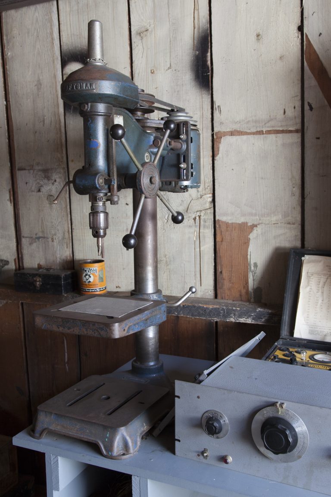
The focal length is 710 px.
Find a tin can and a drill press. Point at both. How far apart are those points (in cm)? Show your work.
Tin can: at (92, 276), depth ≈ 191.8 cm
Drill press: at (144, 309), depth ≈ 146.0 cm
Difference across the image ≈ 16.3 cm
Depth difference = 191.8 - 146.0 = 45.8 cm
Distance = sqrt(difference across the image^2 + depth difference^2) = sqrt(16.3^2 + 45.8^2) = 48.6 cm
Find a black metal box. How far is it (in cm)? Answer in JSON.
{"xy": [45, 281], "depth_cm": 197.5}
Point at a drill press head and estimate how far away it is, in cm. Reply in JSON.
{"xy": [138, 143], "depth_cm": 153.5}
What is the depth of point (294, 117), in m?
1.712
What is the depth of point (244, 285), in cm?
182.7
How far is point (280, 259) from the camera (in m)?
1.777
